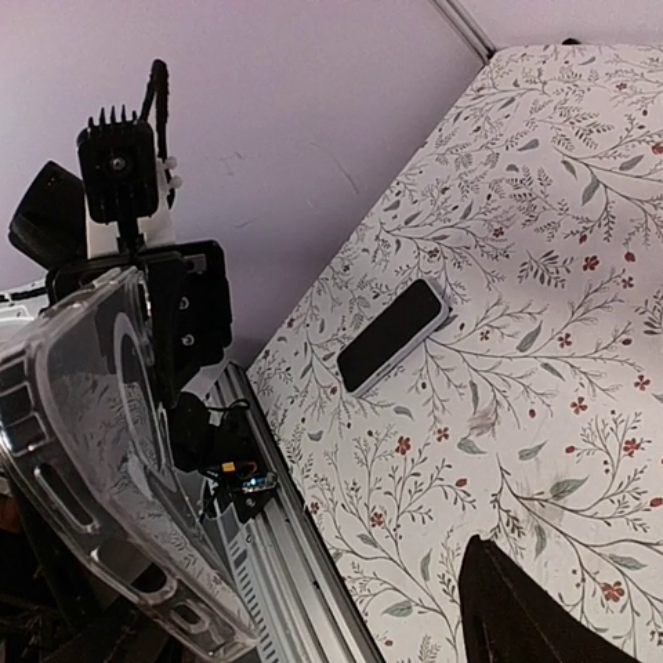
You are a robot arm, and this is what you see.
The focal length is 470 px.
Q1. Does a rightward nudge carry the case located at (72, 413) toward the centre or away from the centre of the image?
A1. toward the centre

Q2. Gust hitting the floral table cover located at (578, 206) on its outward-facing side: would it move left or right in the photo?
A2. left

